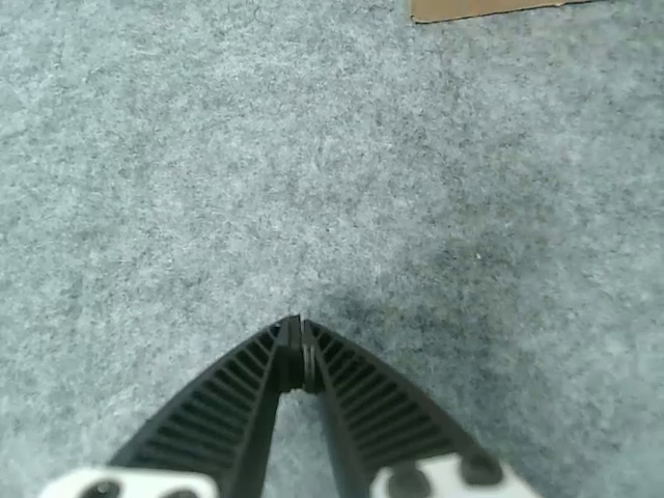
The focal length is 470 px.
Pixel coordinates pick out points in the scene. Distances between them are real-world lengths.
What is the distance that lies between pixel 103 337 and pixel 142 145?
0.079 m

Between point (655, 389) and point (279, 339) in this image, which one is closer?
point (279, 339)

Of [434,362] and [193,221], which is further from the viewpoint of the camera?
[193,221]

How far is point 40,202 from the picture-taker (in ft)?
0.613

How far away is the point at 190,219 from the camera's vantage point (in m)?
0.183

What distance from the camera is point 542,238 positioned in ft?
0.576

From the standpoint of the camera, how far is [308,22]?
21.6 centimetres

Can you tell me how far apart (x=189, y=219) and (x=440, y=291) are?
0.099 meters

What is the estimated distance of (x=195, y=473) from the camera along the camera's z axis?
78mm

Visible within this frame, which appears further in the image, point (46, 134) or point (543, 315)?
point (46, 134)

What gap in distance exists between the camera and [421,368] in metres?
0.161

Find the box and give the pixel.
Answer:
(489, 9)

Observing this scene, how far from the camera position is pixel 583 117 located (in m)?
0.193

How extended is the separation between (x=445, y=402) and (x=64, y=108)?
0.195 meters

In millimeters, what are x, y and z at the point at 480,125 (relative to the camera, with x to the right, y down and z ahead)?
(62, -51, 193)

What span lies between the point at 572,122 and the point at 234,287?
0.151m

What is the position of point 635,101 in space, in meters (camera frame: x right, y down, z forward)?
(0.127, -0.062, 0.195)

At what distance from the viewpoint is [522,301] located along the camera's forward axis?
0.167 meters
